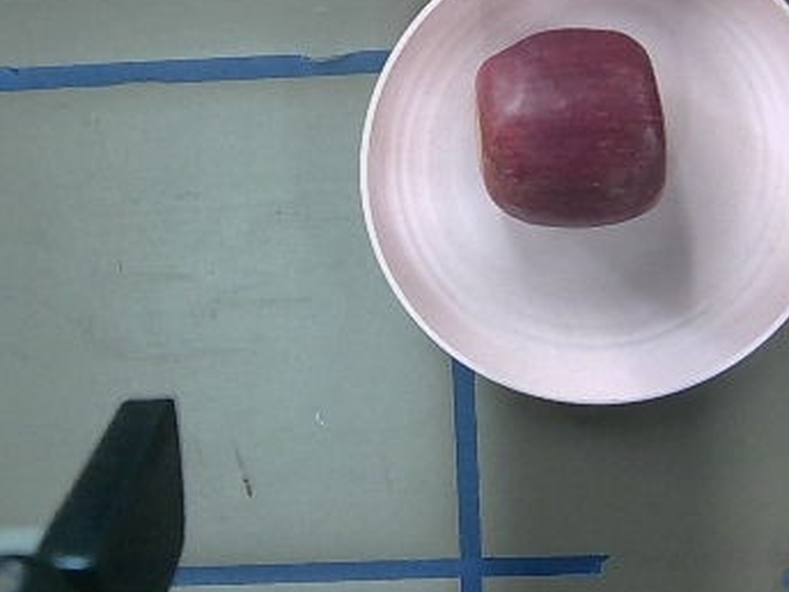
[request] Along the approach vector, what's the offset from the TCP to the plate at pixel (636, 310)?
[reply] Approximately 296 mm.
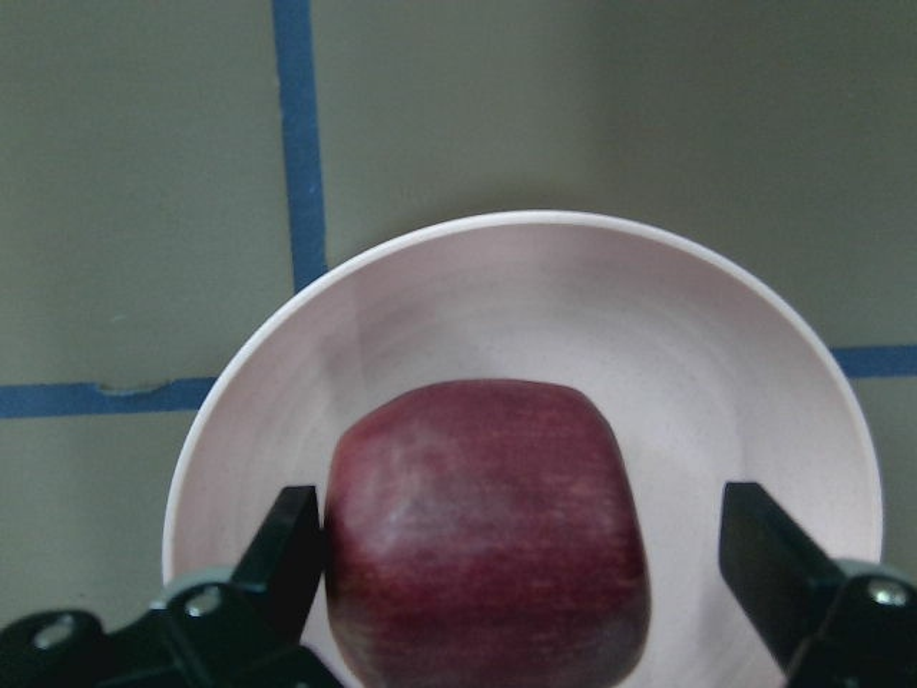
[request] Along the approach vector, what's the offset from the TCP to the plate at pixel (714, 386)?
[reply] Approximately 39 mm.
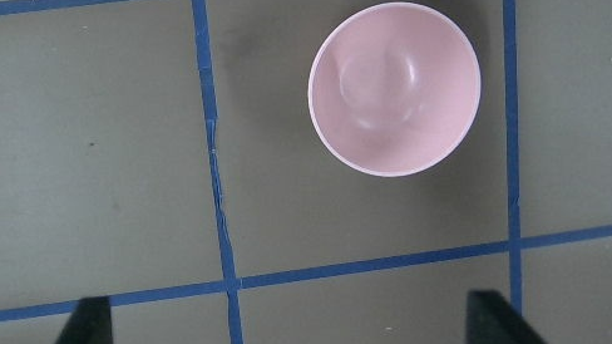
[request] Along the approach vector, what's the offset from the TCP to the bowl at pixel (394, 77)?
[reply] Approximately 290 mm.
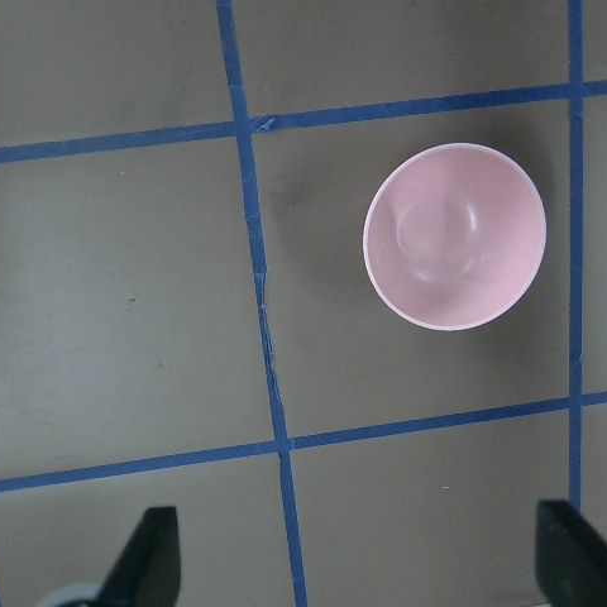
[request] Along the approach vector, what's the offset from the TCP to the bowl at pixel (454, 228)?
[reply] Approximately 272 mm.
